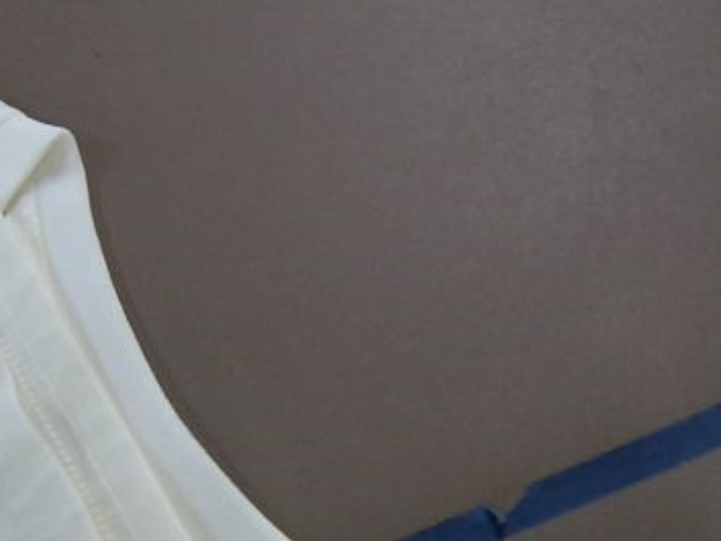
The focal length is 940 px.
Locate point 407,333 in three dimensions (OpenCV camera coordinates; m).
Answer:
(0.013, 0.017, 0.256)

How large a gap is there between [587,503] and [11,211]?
19.4 cm

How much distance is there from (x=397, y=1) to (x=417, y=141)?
0.162 ft

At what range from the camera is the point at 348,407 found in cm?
25.2

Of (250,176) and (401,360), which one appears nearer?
(401,360)

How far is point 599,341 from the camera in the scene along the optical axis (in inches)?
9.65

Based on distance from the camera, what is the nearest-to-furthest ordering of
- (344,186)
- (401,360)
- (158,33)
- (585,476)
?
(585,476) → (401,360) → (344,186) → (158,33)

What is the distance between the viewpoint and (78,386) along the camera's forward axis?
0.27m

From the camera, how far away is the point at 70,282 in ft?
0.93

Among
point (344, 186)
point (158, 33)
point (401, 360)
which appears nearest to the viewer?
point (401, 360)

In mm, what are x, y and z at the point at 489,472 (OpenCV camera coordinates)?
(33, 51, 236)

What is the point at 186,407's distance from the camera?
262 millimetres

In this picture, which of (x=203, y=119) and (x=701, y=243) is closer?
(x=701, y=243)

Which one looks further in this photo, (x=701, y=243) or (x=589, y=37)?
(x=589, y=37)

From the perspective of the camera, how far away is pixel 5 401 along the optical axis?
0.894 feet

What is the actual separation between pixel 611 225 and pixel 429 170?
53 mm

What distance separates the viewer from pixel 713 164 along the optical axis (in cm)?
25.7

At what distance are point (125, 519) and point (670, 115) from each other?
0.19 meters

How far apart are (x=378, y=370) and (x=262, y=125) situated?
87mm

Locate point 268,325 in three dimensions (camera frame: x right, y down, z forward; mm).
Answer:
(-26, 16, 266)

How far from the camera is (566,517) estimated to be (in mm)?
228

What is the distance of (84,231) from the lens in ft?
0.95

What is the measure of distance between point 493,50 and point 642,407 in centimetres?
11.5
